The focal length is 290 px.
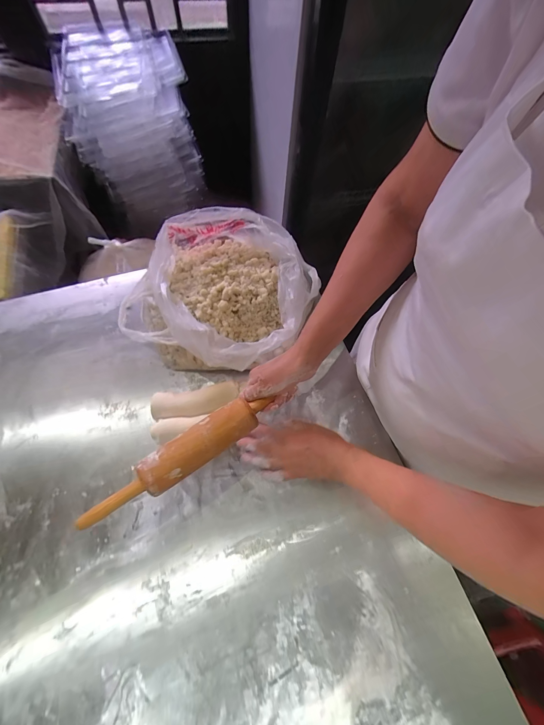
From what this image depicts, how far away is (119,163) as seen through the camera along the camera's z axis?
2.487 feet

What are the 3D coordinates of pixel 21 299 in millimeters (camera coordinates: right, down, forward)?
(-528, -132, 608)

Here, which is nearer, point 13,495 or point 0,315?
point 13,495

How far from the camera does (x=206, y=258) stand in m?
0.569

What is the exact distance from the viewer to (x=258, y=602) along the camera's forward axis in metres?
0.434

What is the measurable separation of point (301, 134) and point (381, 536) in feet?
2.431

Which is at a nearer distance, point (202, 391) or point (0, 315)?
point (202, 391)

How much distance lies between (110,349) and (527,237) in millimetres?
625

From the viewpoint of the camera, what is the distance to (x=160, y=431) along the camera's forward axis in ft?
1.576

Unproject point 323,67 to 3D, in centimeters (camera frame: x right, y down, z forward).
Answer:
(8.2, -46.7, 45.6)

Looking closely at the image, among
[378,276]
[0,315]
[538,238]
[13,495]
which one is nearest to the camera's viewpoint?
[538,238]

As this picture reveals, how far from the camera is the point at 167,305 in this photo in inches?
19.44

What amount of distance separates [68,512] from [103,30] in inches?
42.61

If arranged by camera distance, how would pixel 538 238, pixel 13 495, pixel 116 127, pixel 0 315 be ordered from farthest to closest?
pixel 116 127, pixel 0 315, pixel 13 495, pixel 538 238

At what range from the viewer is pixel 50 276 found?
0.771 meters

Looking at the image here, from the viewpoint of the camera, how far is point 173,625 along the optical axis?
1.362 ft

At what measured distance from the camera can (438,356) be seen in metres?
0.277

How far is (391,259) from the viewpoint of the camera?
14.38 inches

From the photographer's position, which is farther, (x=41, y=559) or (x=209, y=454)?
(x=41, y=559)

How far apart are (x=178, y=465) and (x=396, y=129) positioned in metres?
0.911

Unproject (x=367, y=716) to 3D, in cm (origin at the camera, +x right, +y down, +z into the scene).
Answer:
(12.9, 47.8, 39.0)

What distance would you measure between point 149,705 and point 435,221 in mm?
653

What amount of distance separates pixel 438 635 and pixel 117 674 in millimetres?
458
